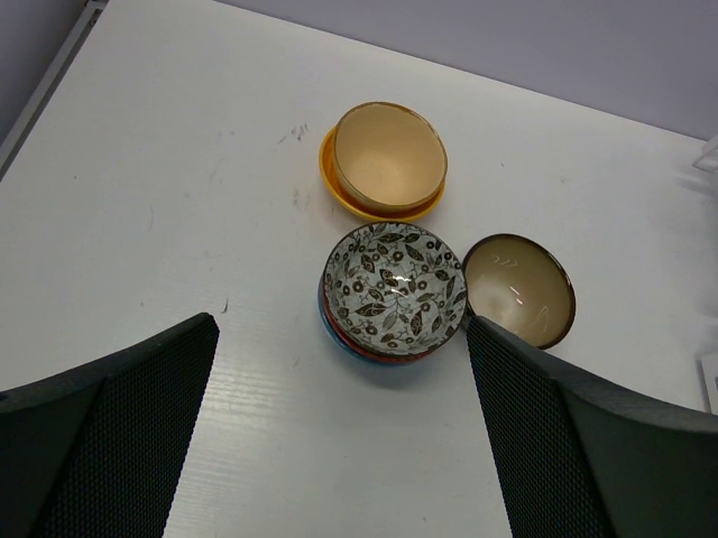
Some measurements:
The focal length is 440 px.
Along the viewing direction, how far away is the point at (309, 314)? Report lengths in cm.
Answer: 40.0
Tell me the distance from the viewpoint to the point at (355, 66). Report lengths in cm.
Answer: 53.6
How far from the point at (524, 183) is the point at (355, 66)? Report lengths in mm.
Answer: 249
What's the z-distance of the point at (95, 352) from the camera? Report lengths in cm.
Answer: 35.0
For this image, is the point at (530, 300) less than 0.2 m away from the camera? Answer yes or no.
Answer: no
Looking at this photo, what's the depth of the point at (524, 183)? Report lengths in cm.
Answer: 51.8
